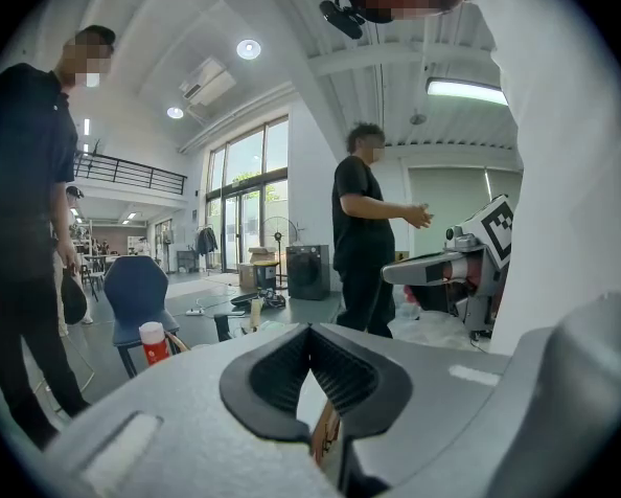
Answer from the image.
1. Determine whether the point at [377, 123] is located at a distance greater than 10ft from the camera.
no
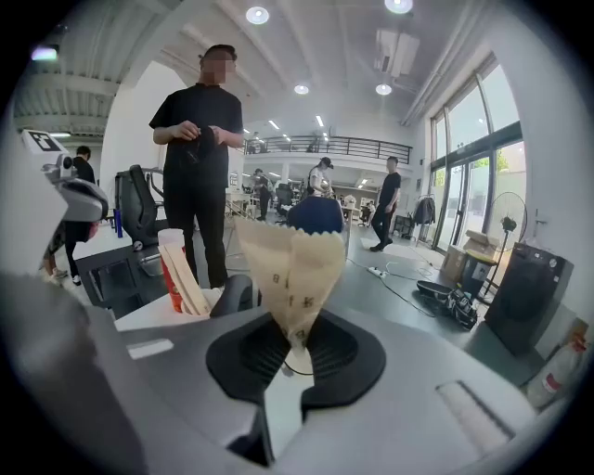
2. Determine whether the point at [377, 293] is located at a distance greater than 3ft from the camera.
yes
